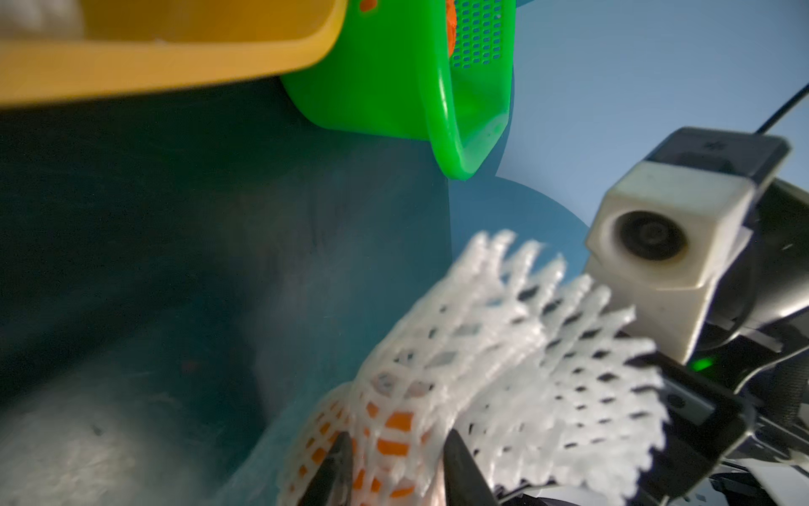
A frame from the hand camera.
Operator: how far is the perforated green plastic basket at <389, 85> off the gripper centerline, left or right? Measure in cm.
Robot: left: 0.4 centimeters
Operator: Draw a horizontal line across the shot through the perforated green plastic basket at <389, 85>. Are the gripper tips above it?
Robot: no
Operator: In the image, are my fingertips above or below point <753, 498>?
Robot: above
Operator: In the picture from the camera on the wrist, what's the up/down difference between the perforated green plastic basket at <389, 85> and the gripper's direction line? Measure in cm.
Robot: up: 9.8 centimeters
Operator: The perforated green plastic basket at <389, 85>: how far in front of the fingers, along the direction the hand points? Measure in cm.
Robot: 6.6 centimeters
